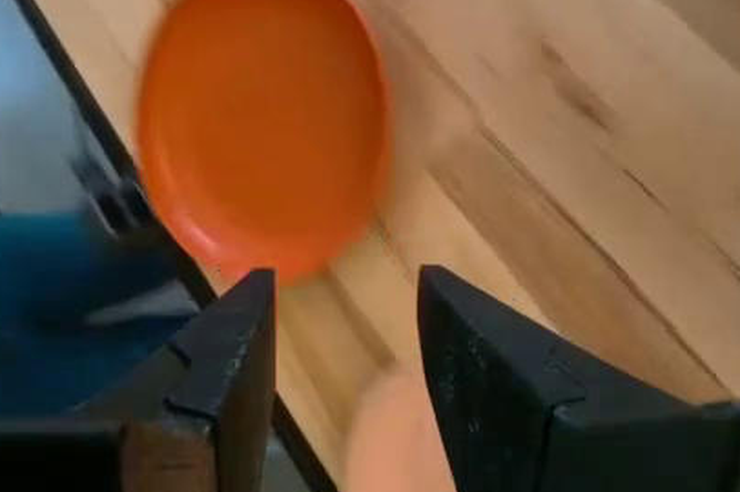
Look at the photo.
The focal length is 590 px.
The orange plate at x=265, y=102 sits 283 millimeters from the gripper's fingertips.
